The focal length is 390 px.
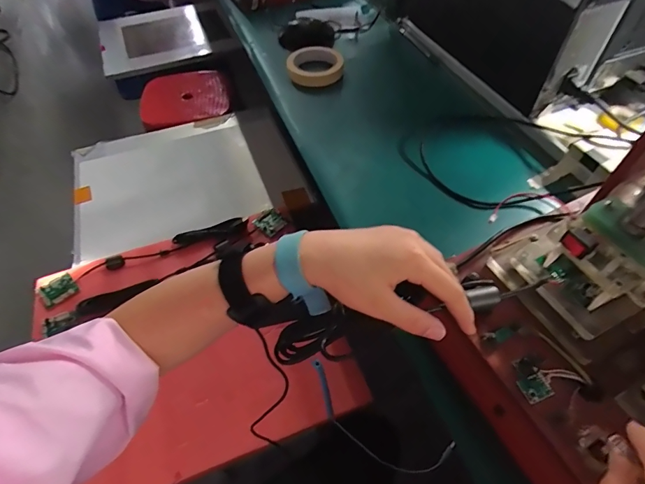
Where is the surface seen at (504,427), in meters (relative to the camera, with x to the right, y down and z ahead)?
(0.148, 0.151, 0.320)

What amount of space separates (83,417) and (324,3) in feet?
3.038

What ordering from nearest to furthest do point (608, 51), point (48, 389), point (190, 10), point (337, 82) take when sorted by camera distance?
point (48, 389), point (608, 51), point (337, 82), point (190, 10)

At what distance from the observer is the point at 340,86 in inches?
26.78

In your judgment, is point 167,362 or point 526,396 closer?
point 526,396

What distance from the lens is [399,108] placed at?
61.6 centimetres

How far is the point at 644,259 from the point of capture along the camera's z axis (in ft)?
0.960

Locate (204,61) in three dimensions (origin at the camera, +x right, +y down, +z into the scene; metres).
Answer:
(-0.364, -0.555, 1.211)

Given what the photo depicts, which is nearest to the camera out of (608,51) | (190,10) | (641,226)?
(641,226)

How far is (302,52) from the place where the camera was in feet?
2.282

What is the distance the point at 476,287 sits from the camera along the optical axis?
1.044 ft

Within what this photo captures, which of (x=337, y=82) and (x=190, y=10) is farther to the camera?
(x=190, y=10)

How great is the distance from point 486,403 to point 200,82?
1.097 metres

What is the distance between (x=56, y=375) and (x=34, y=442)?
0.045 meters

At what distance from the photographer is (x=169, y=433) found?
56.5 cm

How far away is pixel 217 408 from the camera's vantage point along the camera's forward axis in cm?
59.4

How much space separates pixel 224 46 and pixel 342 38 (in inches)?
24.10

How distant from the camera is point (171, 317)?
320mm

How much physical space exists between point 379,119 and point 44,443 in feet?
1.794

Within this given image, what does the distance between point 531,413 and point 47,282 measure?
2.529 ft

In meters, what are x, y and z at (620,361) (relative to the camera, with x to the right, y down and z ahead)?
(0.236, 0.095, 0.310)

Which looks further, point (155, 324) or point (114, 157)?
point (114, 157)

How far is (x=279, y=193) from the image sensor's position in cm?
86.7
